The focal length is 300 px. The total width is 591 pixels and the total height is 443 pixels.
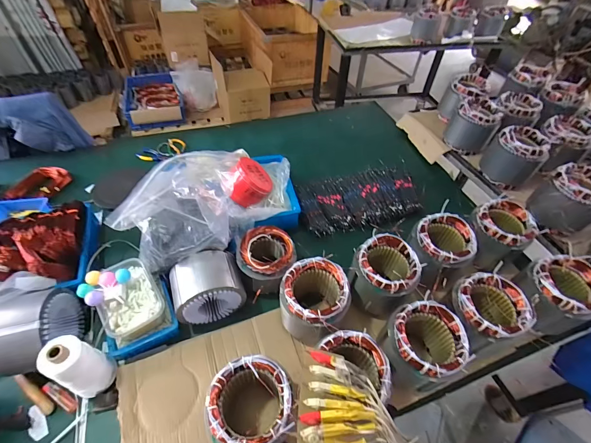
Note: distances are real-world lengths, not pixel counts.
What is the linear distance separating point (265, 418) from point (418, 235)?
0.55 meters

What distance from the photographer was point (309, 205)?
97.6 cm

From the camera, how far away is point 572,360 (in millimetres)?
900

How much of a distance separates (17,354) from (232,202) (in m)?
0.57

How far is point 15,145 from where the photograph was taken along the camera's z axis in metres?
1.18

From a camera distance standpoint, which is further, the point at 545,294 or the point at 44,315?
the point at 545,294

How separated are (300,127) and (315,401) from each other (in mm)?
1191

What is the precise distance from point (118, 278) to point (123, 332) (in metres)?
0.12

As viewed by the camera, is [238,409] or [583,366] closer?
[238,409]

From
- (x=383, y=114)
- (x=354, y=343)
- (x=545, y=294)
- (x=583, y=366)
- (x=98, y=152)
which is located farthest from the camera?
(x=383, y=114)

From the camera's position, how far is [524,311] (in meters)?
0.65

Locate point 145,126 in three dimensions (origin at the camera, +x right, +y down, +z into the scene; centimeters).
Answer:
(-121.8, -77.0, 246.1)

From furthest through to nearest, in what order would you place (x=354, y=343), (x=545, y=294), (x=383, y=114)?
(x=383, y=114) > (x=545, y=294) > (x=354, y=343)

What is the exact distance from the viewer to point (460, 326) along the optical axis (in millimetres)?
603

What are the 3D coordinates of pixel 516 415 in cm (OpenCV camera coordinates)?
(89.3, 78.3, 122.3)

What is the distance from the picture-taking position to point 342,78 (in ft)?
6.79

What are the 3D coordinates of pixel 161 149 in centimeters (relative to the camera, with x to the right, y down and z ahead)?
(-53.1, -28.4, 119.5)

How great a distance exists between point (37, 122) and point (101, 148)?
8.43 inches

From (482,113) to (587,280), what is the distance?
2.033 ft

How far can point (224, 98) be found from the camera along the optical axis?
8.337 ft

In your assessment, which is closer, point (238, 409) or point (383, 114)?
point (238, 409)

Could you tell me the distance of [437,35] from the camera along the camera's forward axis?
81.67 inches

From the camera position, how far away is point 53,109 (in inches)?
44.60
